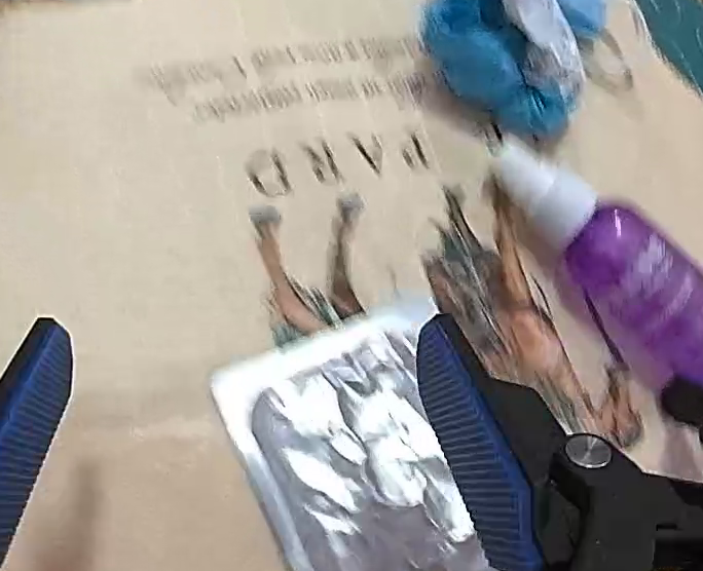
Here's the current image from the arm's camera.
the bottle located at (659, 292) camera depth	18.6 centimetres
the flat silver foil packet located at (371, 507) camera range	16.6 centimetres
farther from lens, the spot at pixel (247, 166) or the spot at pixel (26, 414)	the spot at pixel (247, 166)
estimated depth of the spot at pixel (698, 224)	23.4 centimetres
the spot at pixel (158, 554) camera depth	15.9 centimetres
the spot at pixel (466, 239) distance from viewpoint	20.9 centimetres
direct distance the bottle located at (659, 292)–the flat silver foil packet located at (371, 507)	10.9 centimetres
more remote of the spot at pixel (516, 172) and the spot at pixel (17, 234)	the spot at pixel (516, 172)
